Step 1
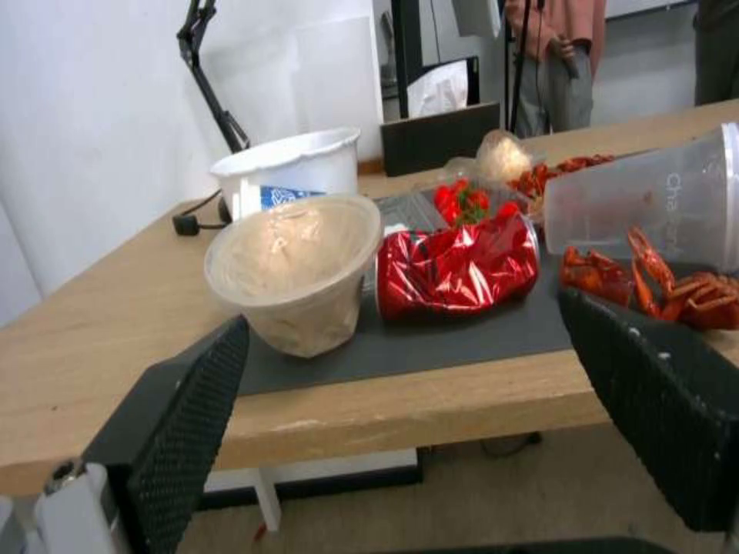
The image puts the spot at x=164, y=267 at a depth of five hundred thirty-four millimetres.
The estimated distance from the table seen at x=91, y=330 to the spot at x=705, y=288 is five hundred forty-six millimetres.
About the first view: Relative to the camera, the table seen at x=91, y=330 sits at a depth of four hundred seven millimetres.
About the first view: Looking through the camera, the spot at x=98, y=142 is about eight hundred twenty-seven millimetres away.
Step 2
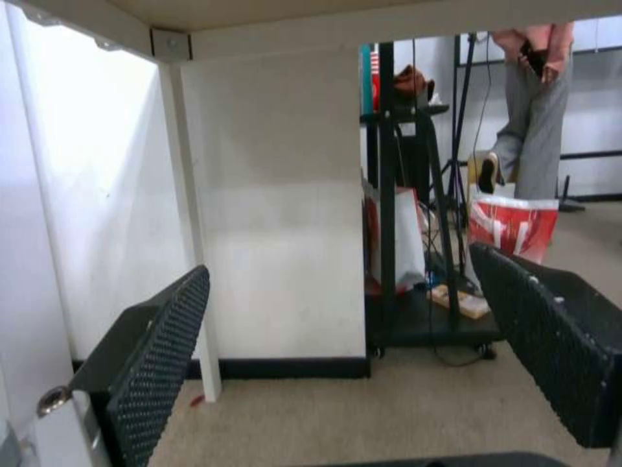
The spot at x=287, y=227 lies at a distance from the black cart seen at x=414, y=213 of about four hundred sixty-one millimetres.
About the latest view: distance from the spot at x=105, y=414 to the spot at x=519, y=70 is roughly two thousand one hundred twenty-one millimetres
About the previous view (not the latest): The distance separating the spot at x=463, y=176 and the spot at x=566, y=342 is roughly three hundred seventy-five millimetres.
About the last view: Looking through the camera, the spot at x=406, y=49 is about two thousand five hundred fifty-two millimetres away.
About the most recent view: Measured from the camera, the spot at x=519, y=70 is one thousand seven hundred one millimetres away.
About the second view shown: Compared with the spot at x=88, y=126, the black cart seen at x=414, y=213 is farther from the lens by two hundred twenty-two millimetres.
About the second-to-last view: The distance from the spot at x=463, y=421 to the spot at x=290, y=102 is seven hundred two millimetres.
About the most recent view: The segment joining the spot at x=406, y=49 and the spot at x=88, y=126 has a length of two thousand three hundred sixty-six millimetres.
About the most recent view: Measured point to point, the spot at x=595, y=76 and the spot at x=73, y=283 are three thousand five hundred sixty-seven millimetres apart.
